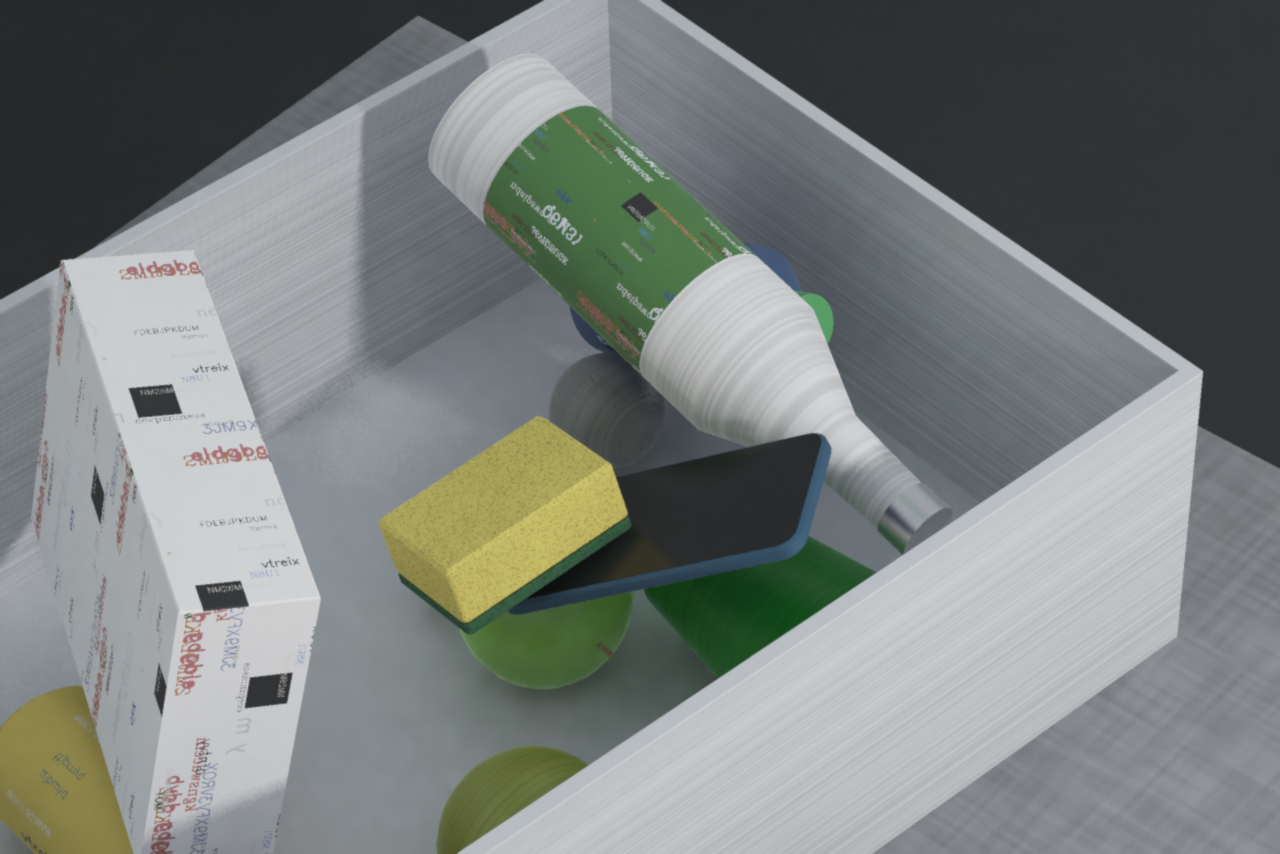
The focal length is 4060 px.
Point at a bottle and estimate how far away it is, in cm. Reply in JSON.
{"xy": [663, 281], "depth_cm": 182.8}
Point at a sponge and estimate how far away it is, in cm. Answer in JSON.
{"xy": [505, 524], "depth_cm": 175.9}
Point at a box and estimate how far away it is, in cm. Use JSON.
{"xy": [171, 556], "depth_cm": 162.6}
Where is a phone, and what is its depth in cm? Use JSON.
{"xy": [701, 521], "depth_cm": 177.3}
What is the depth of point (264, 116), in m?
3.21
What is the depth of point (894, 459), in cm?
180.8
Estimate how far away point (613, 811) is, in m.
1.64
